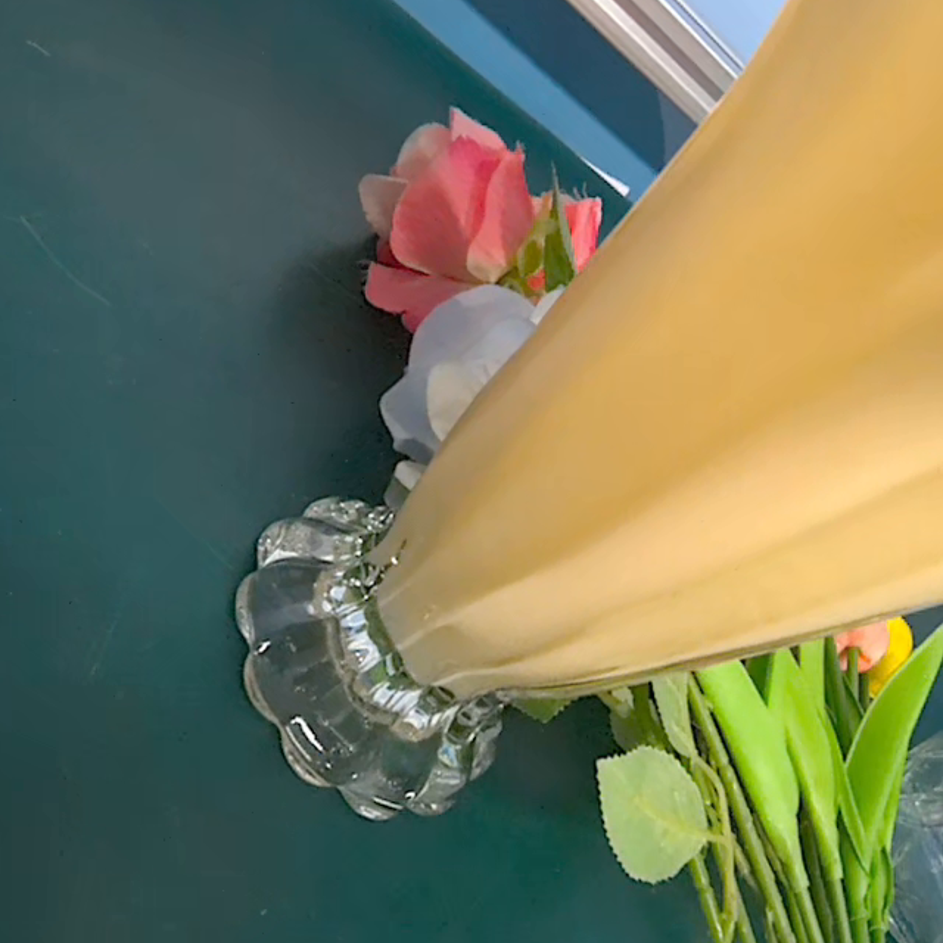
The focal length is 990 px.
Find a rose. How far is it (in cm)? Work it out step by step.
Position in the image: (458, 220)
Endpoints: (405, 324), (519, 152)
Span in the image = √((519 − 405)² + (324 − 152)²) = 206 px
Real span ≈ 6.6 cm
Distance = focal length × real span / span in the image = 990 × 6.6 / 206 = 31.7 cm
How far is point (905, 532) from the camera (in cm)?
16.1
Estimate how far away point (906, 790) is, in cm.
41.1
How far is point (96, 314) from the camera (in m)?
0.266
